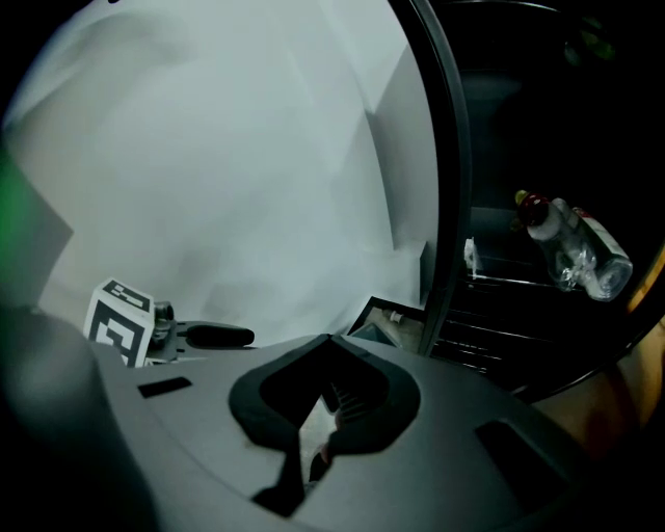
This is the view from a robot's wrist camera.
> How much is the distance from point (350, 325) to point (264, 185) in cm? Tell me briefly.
~66.3 centimetres
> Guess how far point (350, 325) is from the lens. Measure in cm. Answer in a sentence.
Point (350, 325) sits about 71.0 centimetres away.
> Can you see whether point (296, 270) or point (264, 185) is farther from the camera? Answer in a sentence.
Point (296, 270) sits farther back.
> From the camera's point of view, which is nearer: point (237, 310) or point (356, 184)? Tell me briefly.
Point (237, 310), I think.
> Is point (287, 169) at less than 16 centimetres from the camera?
nope
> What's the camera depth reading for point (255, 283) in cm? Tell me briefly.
About 34.9 centimetres.
